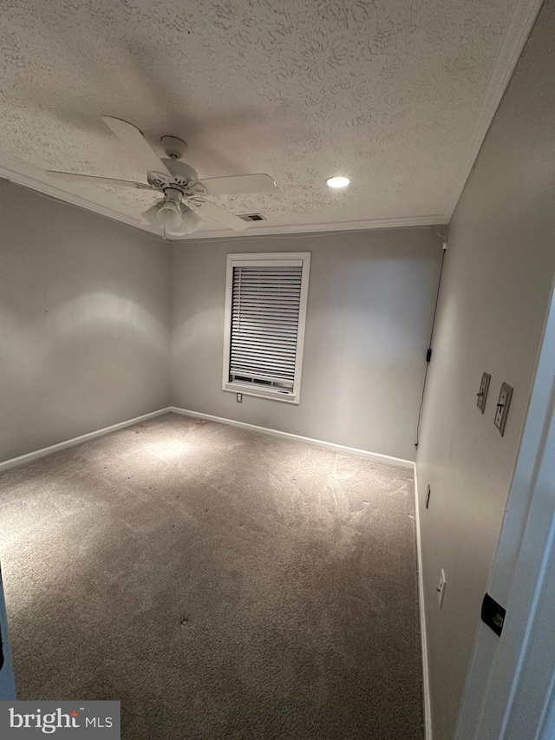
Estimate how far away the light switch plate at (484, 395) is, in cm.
101.0
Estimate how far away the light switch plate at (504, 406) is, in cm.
79.1
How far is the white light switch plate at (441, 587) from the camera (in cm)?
123.4
